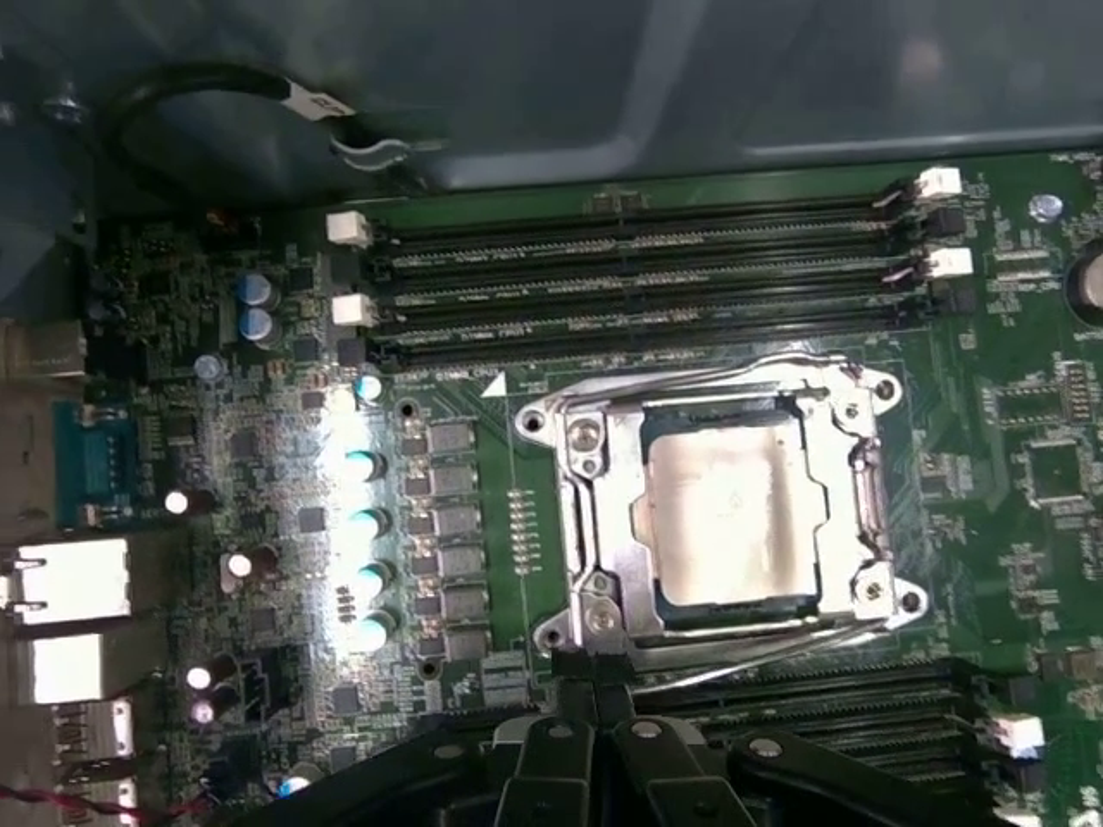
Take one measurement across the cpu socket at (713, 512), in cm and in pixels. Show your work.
Real size ≈ 8.4 cm
Edge pixels: (562, 530), (882, 493)
Apparent size = √((882 - 562)² + (530 - 493)²) = 322 px
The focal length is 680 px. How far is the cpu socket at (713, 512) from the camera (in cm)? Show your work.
Distance = focal length × real size / apparent size = 680 × 8.4 / 322 = 17.7 cm
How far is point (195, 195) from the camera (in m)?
0.160
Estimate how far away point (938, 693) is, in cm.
17.6
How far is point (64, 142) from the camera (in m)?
0.134
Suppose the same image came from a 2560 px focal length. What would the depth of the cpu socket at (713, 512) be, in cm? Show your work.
Distance = focal length × real size / apparent size = 2560 × 8.4 / 322 = 66.8 cm
